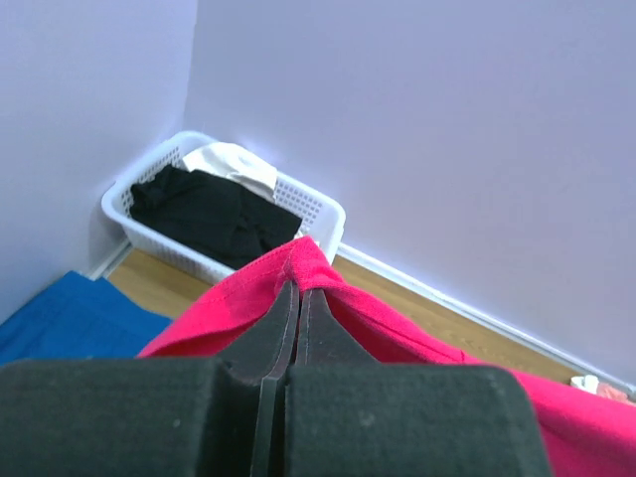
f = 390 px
Query: Checking: how far is the basket at pixel <318, 206> from my camera right now?
A: 34.9 centimetres
B: 75.3 centimetres
Result: B
Query: So how far away from us is pixel <561, 207> in this picture?
A: 66.0 centimetres
B: 125.5 centimetres
C: 238.6 centimetres
D: 453.7 centimetres
Result: A
Query: What is the depth value of pixel <546, 103>?
A: 83.0 centimetres
B: 56.4 centimetres
C: 38.4 centimetres
Result: B
Query: Quick one: depth of pixel <361, 112>?
A: 34.0 centimetres
B: 121.7 centimetres
C: 64.3 centimetres
Result: C
